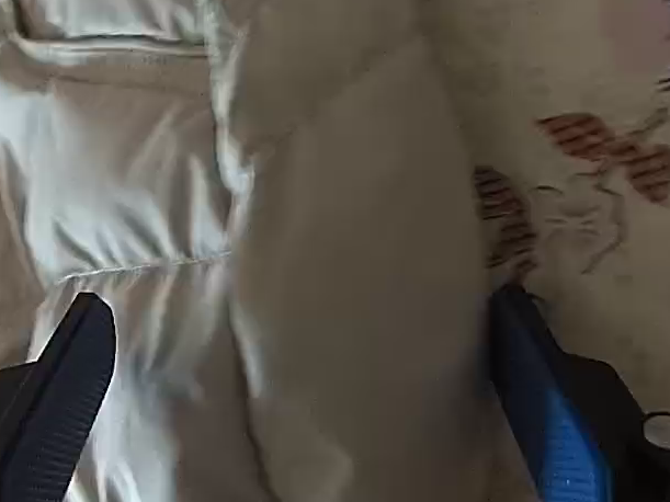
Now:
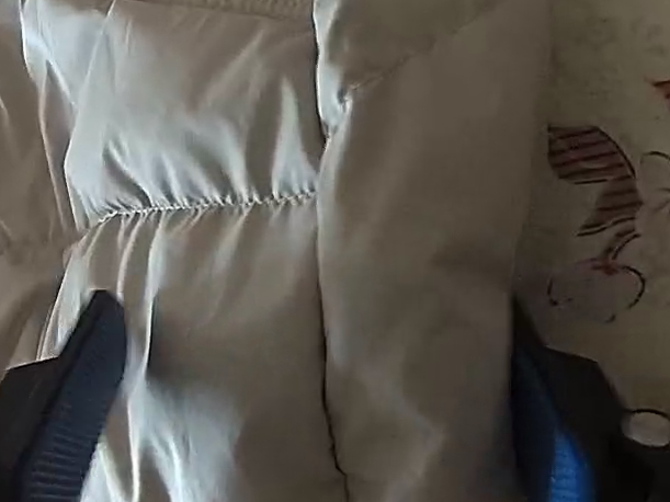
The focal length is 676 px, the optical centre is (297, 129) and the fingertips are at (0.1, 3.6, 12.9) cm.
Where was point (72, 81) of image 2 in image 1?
[24, 156]
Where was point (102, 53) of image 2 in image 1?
[44, 131]
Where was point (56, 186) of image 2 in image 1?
[21, 252]
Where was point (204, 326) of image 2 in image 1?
[146, 371]
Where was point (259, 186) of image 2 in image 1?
[182, 249]
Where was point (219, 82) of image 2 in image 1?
[141, 156]
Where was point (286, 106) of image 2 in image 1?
[196, 177]
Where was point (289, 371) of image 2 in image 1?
[216, 408]
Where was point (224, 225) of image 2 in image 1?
[157, 283]
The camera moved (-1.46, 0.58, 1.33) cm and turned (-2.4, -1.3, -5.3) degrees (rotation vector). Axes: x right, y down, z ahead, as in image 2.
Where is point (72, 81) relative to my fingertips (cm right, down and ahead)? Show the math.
Match in image 1: (24, 156)
Lens distortion: too large to triangulate
Depth ≈ 17.5 cm
Right of the camera ≈ -6.1 cm
Down from the camera ≈ -1.3 cm
From the fingertips = (right, down, depth) - fingertips = (-6.1, -1.3, 17.5) - (0.1, 3.6, 12.9) = (-6.2, -4.9, 4.6) cm
Between the fingers? no
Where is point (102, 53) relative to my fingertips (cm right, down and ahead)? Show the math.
Match in image 1: (44, 131)
Lens distortion: too large to triangulate
Depth ≈ 15.6 cm
Right of the camera ≈ -4.7 cm
Down from the camera ≈ -1.8 cm
From the fingertips = (right, down, depth) - fingertips = (-4.7, -1.8, 15.6) - (0.1, 3.6, 12.9) = (-4.8, -5.4, 2.7) cm
Between the fingers? no
